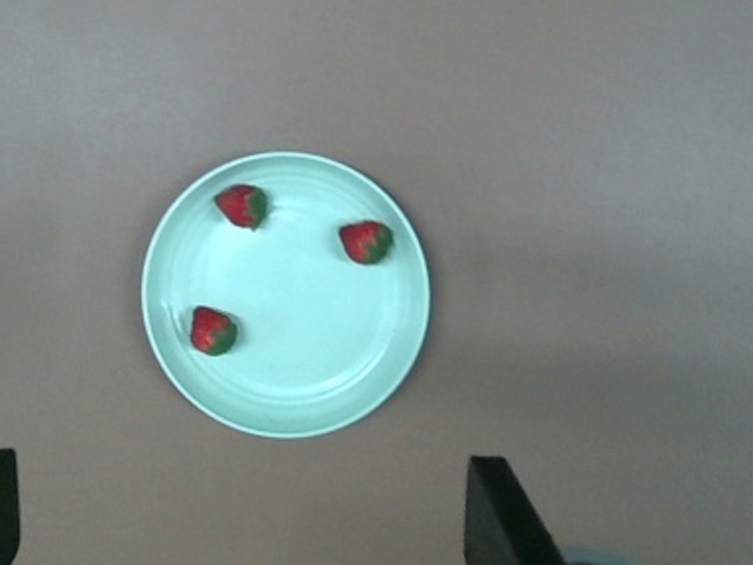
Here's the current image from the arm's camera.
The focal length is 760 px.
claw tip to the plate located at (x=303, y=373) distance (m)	0.39
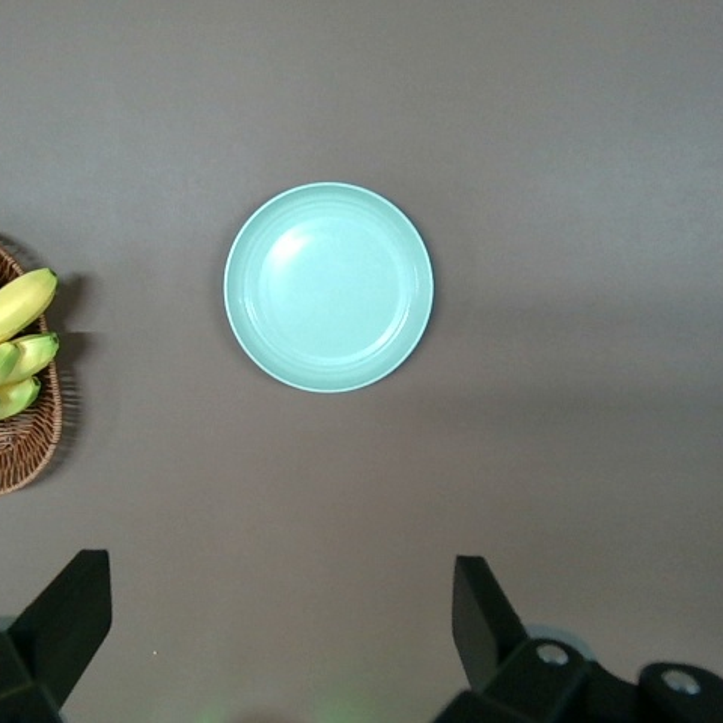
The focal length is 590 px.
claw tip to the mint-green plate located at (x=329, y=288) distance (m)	0.44
